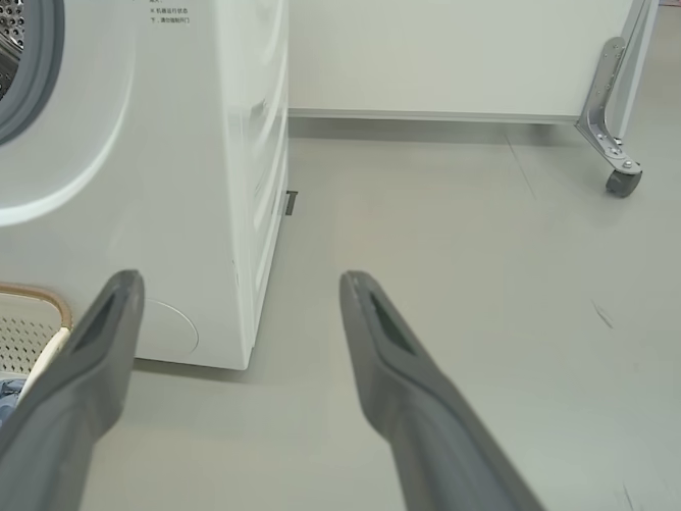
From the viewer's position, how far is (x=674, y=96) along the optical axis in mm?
1486

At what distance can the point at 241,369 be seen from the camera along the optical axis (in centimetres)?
61.4

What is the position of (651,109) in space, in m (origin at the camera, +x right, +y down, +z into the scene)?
(0.733, -0.350, 1.407)

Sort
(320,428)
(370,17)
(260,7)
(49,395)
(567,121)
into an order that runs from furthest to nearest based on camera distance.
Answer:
(567,121) > (370,17) > (320,428) > (260,7) > (49,395)

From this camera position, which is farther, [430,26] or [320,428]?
[430,26]

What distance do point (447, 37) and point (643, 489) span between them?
31.73 inches

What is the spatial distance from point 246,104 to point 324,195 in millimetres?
545

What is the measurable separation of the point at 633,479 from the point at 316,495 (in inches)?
13.28

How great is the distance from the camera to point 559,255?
2.987 ft

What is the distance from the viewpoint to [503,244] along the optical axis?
0.923 metres

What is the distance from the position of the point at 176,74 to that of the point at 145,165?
0.089 m

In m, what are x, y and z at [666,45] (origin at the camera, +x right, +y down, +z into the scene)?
(0.998, -0.655, 1.833)

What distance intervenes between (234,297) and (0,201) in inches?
10.63

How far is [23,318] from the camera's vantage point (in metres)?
0.536

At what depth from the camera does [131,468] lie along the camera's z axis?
52.6 cm

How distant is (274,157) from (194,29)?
0.410m

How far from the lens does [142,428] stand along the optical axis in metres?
0.565

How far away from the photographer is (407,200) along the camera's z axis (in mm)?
1017

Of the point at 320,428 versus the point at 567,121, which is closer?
the point at 320,428

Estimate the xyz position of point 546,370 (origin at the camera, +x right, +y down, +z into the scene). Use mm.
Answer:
(257, 147, 712)

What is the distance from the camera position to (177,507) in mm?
500

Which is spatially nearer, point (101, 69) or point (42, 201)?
point (101, 69)

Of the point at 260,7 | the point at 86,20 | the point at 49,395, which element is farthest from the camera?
the point at 260,7
